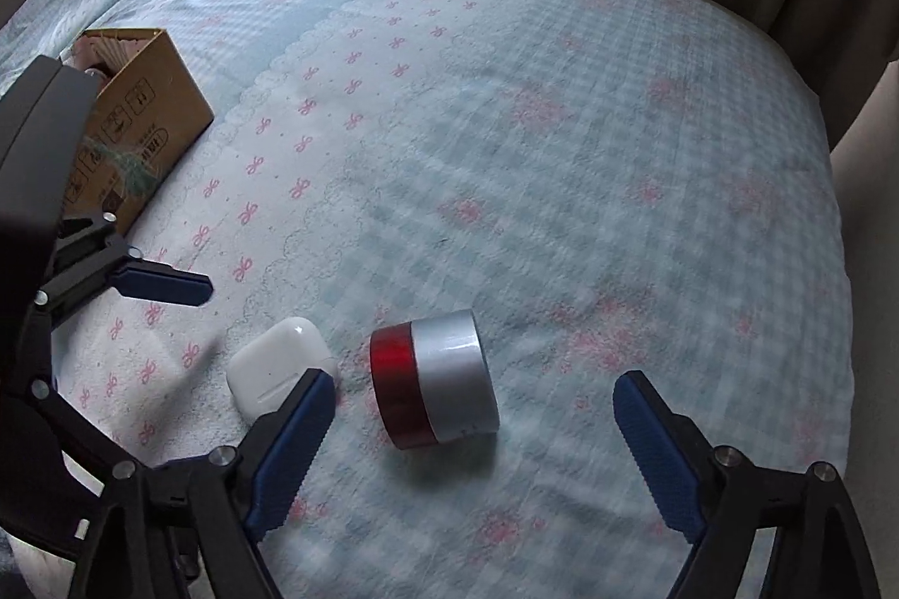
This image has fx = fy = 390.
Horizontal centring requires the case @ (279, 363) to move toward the right.
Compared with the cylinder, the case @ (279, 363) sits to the left in the photo.
